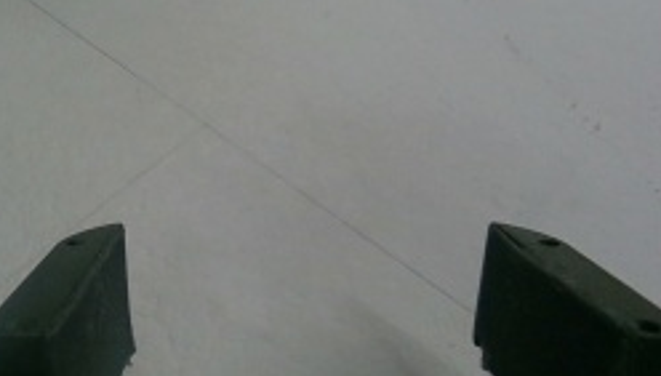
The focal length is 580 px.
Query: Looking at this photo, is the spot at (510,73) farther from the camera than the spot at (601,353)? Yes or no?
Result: Yes
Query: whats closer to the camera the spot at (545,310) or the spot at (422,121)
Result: spot at (545,310)
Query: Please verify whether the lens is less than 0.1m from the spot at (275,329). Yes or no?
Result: No
